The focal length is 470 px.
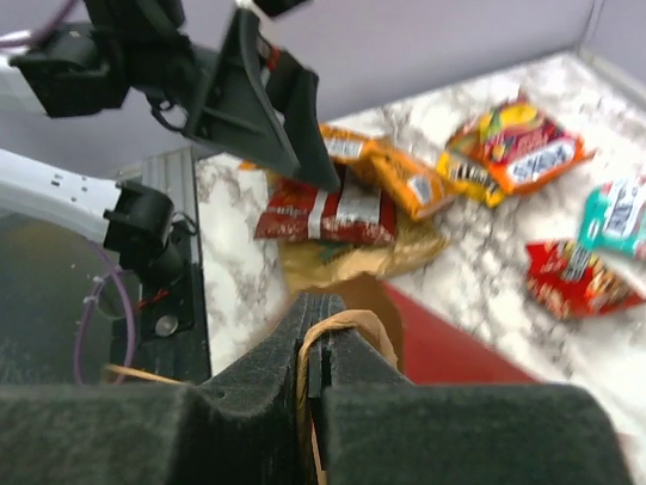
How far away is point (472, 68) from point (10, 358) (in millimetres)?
861

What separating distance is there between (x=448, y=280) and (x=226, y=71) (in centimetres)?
37.1

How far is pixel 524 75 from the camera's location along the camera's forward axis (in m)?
0.813

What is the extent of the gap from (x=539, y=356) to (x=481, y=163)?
0.281 meters

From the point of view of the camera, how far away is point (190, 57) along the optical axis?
1.270ft

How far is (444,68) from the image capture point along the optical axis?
0.838 metres

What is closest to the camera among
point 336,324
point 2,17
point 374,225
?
point 336,324

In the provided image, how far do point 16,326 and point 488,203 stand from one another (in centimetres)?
66.9

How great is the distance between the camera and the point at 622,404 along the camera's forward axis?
1.473 ft

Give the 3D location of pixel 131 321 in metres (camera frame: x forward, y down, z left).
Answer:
(0.599, 0.100, 0.241)

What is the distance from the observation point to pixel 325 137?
0.582 metres

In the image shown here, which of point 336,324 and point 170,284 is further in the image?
point 170,284

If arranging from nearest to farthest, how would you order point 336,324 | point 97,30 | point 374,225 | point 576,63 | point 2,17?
1. point 336,324
2. point 97,30
3. point 374,225
4. point 2,17
5. point 576,63

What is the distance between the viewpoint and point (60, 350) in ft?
2.037

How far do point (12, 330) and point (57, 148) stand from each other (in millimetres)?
318

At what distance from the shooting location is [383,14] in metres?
0.745

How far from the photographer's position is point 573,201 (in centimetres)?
61.8

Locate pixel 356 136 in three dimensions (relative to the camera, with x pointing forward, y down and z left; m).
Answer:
(0.568, -0.128, -0.041)

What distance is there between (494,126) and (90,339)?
0.606 meters

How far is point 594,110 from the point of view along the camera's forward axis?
0.724m

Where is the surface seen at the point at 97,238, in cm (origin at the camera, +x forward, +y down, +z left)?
(56.0, -0.5, 26.6)

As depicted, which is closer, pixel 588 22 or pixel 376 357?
pixel 376 357
